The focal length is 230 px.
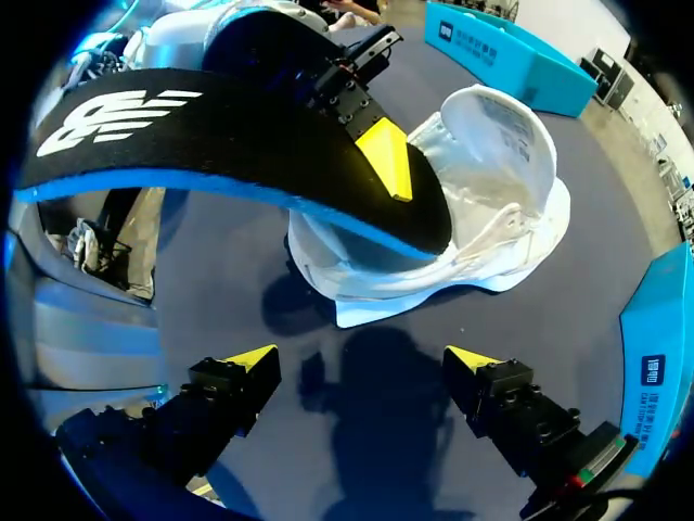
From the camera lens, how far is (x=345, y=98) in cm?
10.2

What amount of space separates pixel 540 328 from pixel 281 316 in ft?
0.890

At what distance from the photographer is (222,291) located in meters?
0.217

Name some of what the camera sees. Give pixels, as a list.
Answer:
- insole [216,152]

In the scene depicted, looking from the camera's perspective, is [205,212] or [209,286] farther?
[205,212]

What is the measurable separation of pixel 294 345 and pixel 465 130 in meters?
0.219

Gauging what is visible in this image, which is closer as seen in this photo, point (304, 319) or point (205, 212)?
point (304, 319)

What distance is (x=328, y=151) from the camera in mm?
80

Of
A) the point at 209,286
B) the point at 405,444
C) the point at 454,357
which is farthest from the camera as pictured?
the point at 209,286

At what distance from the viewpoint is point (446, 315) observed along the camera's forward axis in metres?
0.197

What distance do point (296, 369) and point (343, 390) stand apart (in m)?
0.047

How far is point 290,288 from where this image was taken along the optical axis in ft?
0.700

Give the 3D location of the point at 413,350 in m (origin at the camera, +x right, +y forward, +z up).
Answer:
(0.046, 0.191, -0.074)

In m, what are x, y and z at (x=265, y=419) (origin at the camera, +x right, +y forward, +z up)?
(-0.098, 0.178, -0.154)

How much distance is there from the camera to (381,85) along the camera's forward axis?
0.983ft

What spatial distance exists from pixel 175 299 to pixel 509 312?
389mm

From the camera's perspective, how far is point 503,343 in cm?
18.5

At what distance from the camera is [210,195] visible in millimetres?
255
